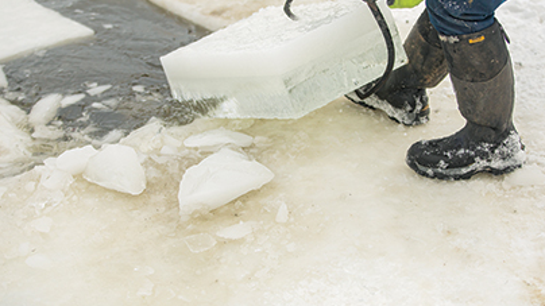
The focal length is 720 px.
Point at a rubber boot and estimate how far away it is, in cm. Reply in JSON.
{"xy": [478, 112], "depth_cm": 174.9}
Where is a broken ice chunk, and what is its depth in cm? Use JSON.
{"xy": [220, 181], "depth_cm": 167.5}
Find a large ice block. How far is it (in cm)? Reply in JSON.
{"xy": [282, 62], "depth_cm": 172.0}
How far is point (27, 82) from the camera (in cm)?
217.9
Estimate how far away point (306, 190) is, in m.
1.750
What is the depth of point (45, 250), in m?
1.570
